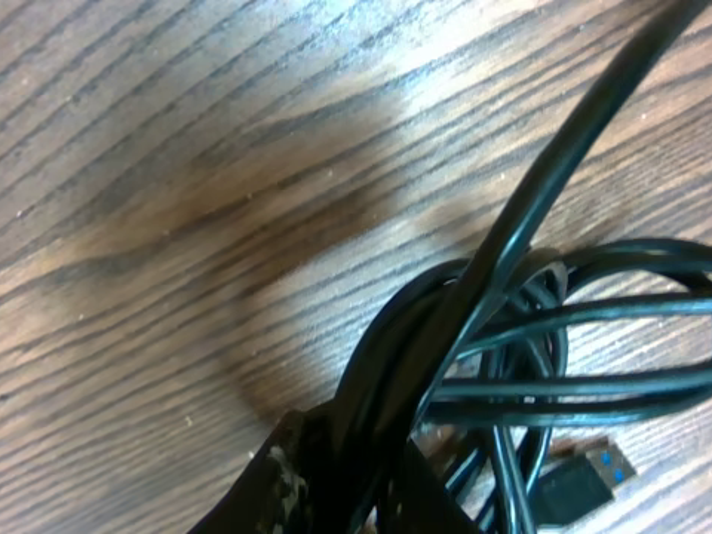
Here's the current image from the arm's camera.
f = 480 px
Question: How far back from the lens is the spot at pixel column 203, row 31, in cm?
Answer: 11.3 centimeters.

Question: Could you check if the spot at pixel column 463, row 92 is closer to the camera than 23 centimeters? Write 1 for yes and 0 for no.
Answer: 1

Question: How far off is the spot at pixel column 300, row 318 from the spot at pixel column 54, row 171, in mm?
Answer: 74 millimeters.

